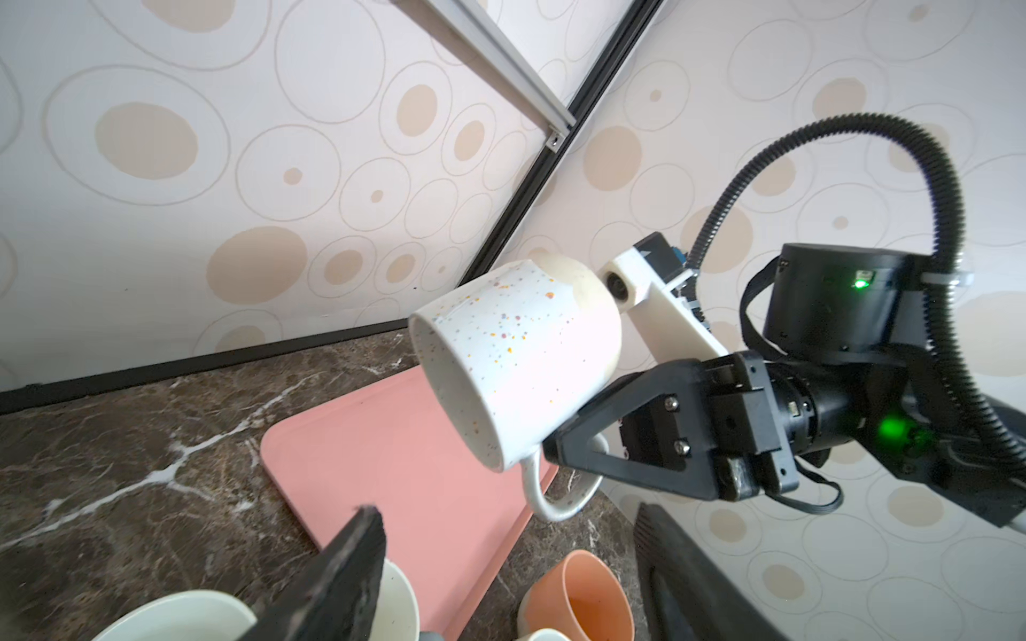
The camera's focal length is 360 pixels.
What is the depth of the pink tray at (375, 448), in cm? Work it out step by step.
Physical size: about 27.3 cm
Edge pixels: (319, 405), (491, 581)
Size in the image = sqrt((491 - 319)^2 + (581 - 405)^2) = 246 px
Depth = focal length * physical size / size in the image = 360 * 27.3 / 246 = 40.0 cm
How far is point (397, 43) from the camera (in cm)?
35.8
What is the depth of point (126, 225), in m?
0.298
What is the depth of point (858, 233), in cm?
51.3
